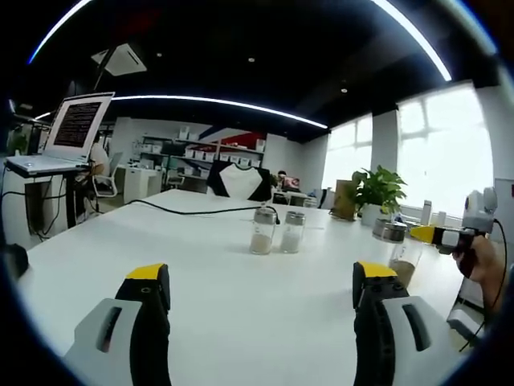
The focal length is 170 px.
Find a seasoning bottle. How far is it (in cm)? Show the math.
Position in the image: (265, 217)
Edge pixels: (253, 229), (273, 232)
Span in pixels = sqrt((273 - 253)^2 + (232 - 229)^2) = 20 px
Actual span ≈ 4.2 cm
Depth = focal length * actual span / span in pixels = 170 * 4.2 / 20 = 35.7 cm
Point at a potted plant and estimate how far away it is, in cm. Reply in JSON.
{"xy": [379, 189], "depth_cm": 79.4}
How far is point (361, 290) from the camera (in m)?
0.073
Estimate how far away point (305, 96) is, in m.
3.060
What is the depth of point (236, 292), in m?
0.192
